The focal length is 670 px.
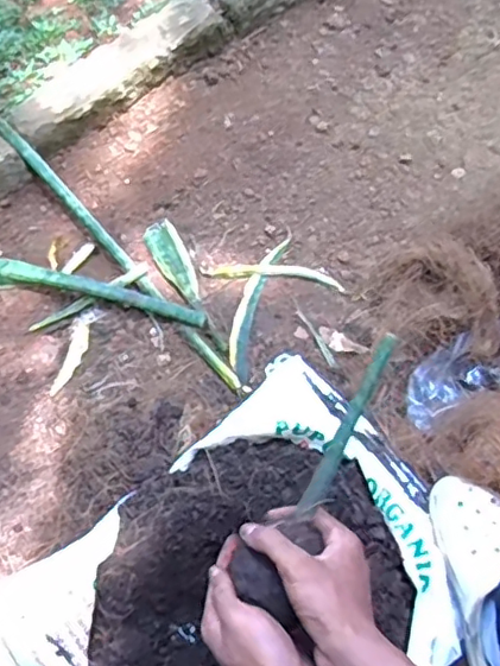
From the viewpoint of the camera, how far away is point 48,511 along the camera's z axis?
716 millimetres

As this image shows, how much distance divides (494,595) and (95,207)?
0.67 m

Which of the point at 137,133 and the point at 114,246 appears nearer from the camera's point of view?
the point at 114,246

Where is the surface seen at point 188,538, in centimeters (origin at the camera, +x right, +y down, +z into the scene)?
(-6.1, 20.4, 65.6)

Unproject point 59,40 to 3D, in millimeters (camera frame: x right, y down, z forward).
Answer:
(-280, -429, 986)

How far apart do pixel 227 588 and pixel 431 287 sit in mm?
411

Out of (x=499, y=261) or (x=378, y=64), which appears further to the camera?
(x=378, y=64)

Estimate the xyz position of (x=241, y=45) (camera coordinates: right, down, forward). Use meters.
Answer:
(-0.013, -0.436, 1.018)

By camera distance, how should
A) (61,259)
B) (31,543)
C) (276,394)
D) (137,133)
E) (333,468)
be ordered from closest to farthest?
(333,468) → (31,543) → (276,394) → (61,259) → (137,133)

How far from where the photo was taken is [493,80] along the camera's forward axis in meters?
1.01

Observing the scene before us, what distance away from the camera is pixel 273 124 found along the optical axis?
0.97 meters

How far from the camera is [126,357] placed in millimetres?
802

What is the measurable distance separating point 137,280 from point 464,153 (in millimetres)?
494

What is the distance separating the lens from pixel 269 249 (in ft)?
2.88

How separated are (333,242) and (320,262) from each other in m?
0.04

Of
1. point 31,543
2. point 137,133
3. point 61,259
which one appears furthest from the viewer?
point 137,133

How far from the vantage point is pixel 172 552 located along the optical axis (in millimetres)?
656

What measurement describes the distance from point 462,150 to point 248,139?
30.3 centimetres

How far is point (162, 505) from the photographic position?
26.60 inches

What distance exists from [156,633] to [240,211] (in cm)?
53.2

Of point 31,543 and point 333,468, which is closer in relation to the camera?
point 333,468

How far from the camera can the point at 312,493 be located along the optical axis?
0.53 metres

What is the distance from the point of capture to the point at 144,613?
652 millimetres
